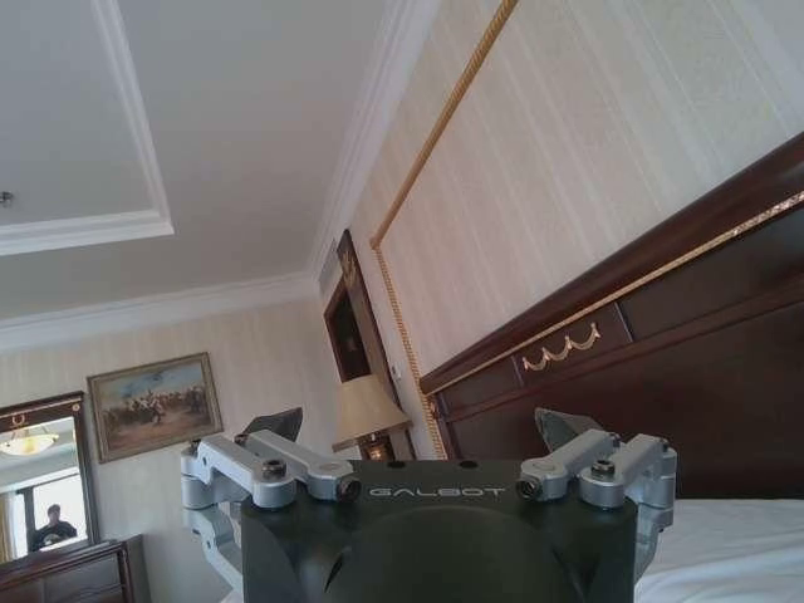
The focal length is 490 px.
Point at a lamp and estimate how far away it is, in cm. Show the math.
Pixel: (367, 412)
Endpoints: (338, 413), (409, 421)
Size in the image = sqrt((409 - 338)**2 + (421 - 413)**2) = 71 px
True size ~ 37.4 cm
Depth = focal length * true size / size in the image = 490 * 37.4 / 71 = 258.1 cm
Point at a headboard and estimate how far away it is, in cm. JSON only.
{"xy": [653, 339], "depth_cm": 107.2}
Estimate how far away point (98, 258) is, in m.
2.991
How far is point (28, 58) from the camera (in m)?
1.800
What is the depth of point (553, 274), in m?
1.400
